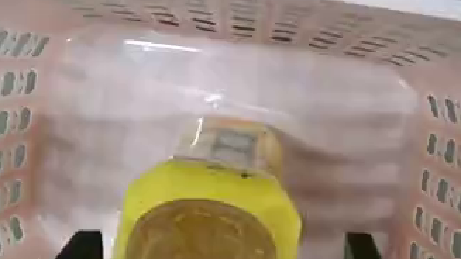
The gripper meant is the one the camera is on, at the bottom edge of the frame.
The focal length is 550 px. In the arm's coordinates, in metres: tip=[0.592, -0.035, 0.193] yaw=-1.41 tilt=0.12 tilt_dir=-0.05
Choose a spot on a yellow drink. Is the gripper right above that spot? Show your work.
Yellow drink: at (207, 256)
Going straight down, the gripper lands at: (225, 251)
Offset right in the image ≈ -0.005 m
Offset up in the image ≈ 0.002 m
Image right, in the arm's axes = (cos(yaw), sin(yaw)) = (cos(-1.41), sin(-1.41)) = (0.160, -0.987)
Image up, in the arm's axes = (-sin(yaw), cos(yaw)) = (0.987, 0.160)
Move = offset right * image right + offset up * image up = -0.005 * (0.160, -0.987) + 0.002 * (0.987, 0.160) = (0.001, 0.005) m
Goal = tip + move = (0.592, -0.035) + (0.001, 0.005) = (0.593, -0.030) m
Length of the move = sqrt(0.001^2 + 0.005^2) = 0.005 m
Lined up (within 0.02 m)? 0.005 < 0.02, so yes
